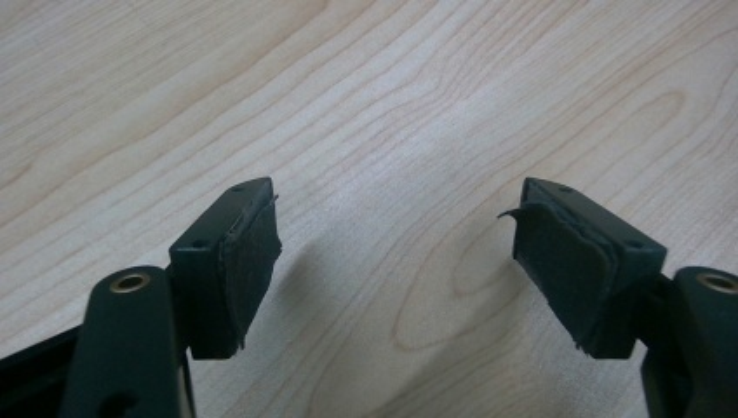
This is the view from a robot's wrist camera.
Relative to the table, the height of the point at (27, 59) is 0.0 centimetres.
